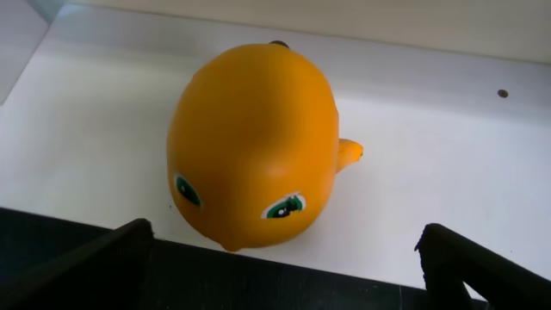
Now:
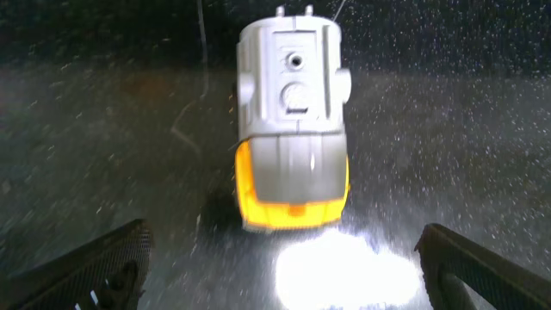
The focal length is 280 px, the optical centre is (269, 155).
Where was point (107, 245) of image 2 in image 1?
on the gripper
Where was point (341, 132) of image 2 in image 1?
out of view
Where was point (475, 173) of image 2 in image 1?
out of view
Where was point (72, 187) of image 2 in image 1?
out of view
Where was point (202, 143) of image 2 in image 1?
out of view
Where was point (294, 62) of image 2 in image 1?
out of view
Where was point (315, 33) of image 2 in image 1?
out of view
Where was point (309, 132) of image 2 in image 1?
out of view
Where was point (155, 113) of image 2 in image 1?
out of view
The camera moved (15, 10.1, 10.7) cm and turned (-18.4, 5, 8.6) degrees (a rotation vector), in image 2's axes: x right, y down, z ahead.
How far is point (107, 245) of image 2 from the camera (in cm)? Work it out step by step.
In image 1: it moves with the camera, so can't triangulate
Estimated depth: about 7.8 cm
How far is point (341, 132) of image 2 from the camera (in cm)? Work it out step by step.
In image 1: out of view, so can't triangulate
Estimated depth: about 11.5 cm
